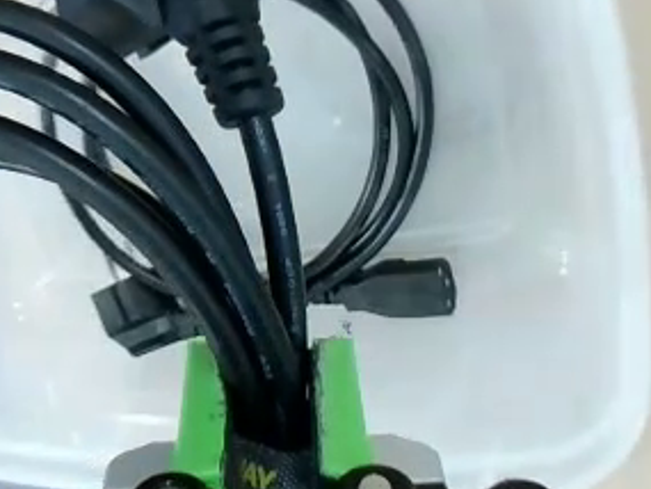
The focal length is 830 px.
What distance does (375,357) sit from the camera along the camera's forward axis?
1.195ft

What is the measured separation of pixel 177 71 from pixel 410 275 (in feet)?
0.414

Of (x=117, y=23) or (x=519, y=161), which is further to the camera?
(x=519, y=161)

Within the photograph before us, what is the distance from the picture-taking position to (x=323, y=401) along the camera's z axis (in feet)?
0.441

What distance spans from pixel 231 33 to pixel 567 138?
20.2 cm

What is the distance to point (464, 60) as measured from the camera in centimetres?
31.0

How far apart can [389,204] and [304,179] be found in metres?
0.044

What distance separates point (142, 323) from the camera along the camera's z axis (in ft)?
1.154

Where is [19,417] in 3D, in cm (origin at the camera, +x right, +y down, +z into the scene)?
(-13.7, 8.0, 35.4)

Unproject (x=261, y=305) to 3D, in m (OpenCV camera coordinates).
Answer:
(-0.011, 0.010, 0.142)

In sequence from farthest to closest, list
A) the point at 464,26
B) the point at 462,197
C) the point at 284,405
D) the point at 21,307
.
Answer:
the point at 21,307 → the point at 462,197 → the point at 464,26 → the point at 284,405

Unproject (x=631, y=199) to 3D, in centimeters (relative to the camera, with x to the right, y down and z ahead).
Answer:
(7.9, -1.1, 20.5)

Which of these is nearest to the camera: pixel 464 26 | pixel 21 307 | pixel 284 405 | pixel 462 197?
pixel 284 405

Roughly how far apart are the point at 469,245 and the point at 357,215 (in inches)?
1.99

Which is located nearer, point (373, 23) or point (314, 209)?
point (373, 23)

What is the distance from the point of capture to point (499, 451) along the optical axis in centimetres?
25.6

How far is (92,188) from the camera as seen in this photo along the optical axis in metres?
0.134

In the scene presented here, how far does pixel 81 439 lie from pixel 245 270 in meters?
0.218

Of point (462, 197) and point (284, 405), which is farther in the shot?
point (462, 197)

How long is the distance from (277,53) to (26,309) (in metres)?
0.193

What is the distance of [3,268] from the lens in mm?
403

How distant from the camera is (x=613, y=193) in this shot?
20.6cm

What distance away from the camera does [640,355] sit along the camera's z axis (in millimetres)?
220
